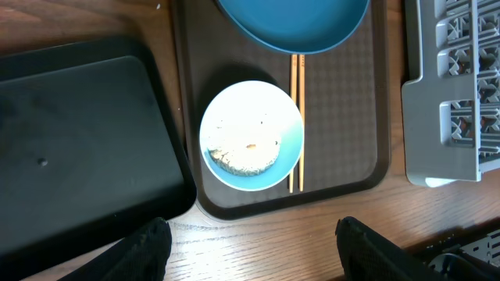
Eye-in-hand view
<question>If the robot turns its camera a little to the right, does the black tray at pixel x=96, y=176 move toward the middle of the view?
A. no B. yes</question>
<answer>A</answer>
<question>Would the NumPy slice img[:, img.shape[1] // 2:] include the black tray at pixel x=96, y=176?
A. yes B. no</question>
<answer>B</answer>
